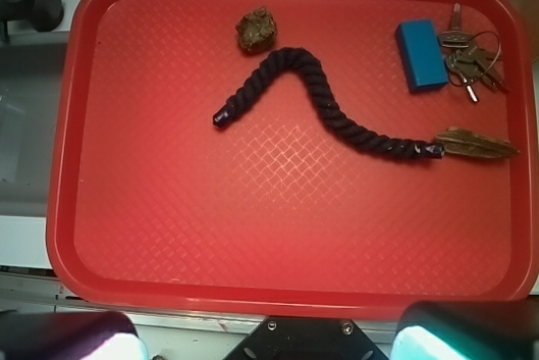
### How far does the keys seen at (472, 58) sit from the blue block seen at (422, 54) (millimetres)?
The straight-line distance between the blue block and the keys is 51 millimetres.

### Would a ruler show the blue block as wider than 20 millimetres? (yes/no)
yes

